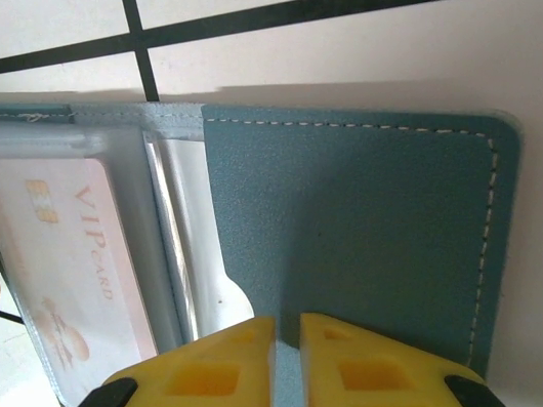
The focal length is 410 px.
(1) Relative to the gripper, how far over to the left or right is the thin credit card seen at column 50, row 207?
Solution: Left by 5.9 cm
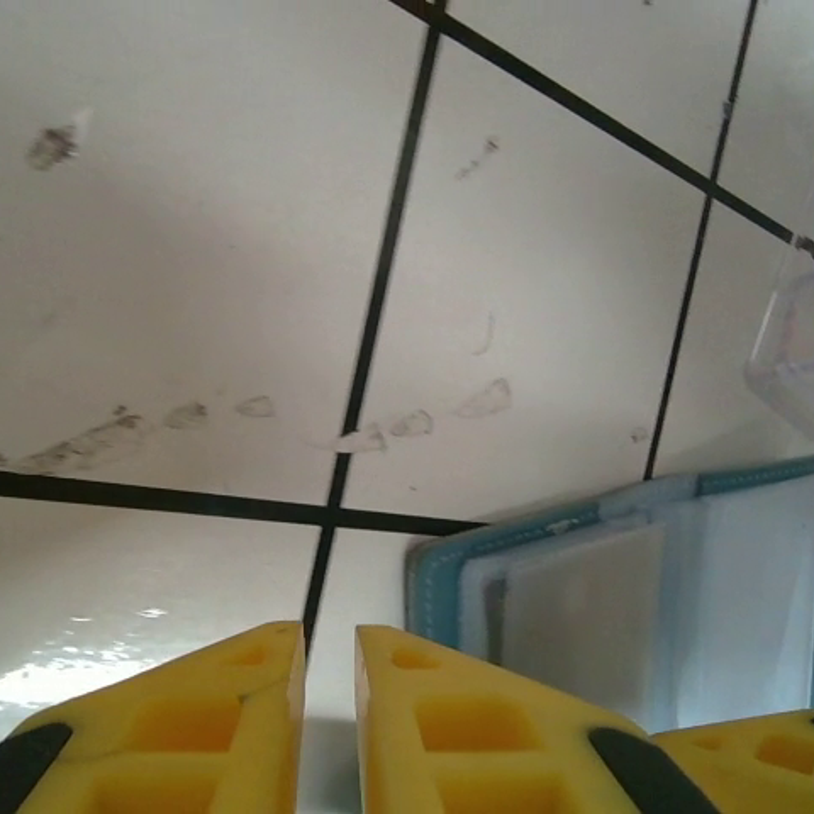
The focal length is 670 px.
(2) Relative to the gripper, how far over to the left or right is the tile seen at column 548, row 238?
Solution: Right by 5.0 cm
